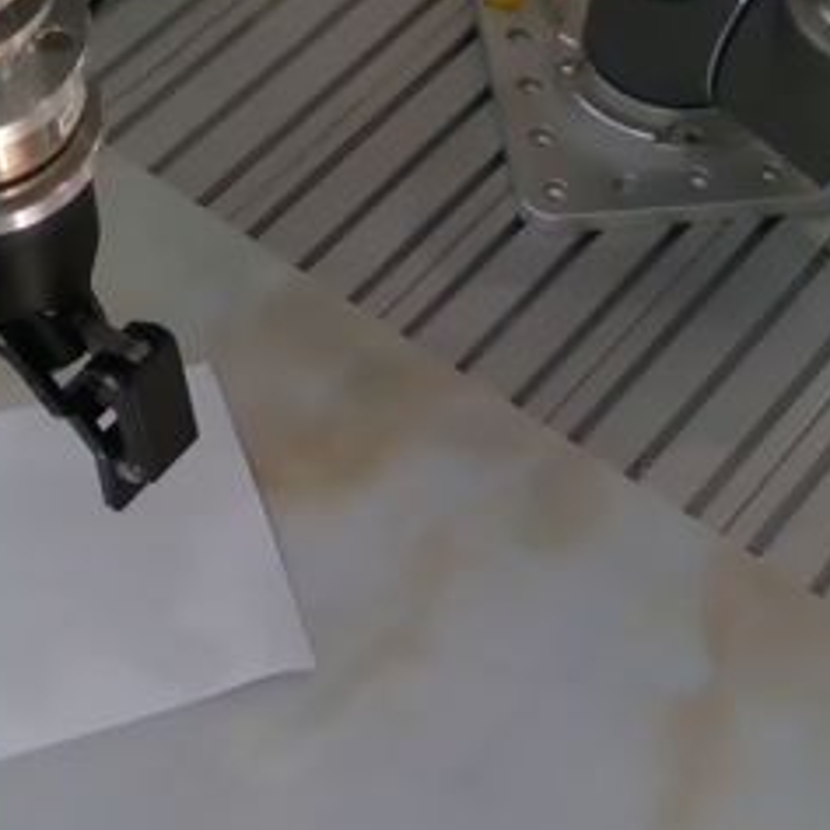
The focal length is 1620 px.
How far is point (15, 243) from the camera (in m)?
0.508
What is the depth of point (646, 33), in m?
0.952
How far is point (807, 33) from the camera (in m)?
0.845
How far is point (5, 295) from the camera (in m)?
0.524
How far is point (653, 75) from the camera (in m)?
0.975
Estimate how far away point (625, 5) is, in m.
0.951
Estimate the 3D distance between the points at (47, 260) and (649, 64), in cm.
56.7
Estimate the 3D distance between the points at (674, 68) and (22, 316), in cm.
54.9
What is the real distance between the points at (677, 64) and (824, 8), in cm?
12.6
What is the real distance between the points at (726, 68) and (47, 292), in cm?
53.2
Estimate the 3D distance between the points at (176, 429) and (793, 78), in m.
0.474
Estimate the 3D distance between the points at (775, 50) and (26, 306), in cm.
53.2
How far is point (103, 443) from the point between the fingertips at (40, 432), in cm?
7.4
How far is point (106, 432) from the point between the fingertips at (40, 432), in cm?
7.4
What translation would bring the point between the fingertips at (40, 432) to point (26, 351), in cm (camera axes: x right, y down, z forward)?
1.1, -2.0, -8.5
